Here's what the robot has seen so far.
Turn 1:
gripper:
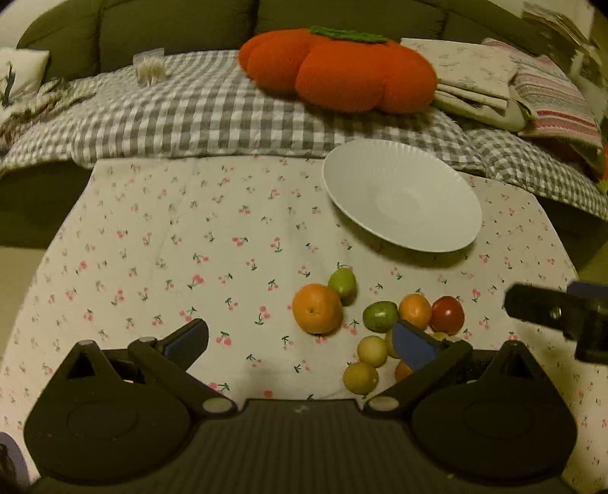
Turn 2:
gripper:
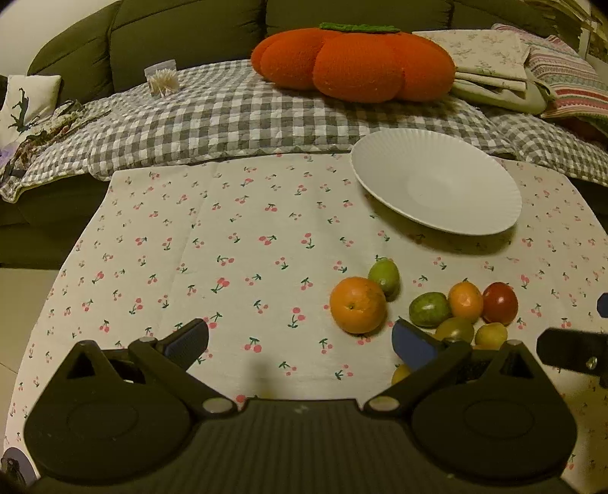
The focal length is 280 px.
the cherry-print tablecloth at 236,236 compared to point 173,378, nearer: point 173,378
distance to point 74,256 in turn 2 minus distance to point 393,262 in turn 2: 50 mm
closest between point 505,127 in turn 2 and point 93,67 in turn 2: point 505,127 in turn 2
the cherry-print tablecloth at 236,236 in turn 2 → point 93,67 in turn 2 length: 1021 mm
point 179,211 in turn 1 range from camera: 325 mm
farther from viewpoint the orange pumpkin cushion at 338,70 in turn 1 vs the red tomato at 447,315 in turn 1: the orange pumpkin cushion
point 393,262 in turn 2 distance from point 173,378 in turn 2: 201 mm
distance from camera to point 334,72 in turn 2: 319 mm
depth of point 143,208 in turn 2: 333 mm
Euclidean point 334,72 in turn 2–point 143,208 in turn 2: 312 mm
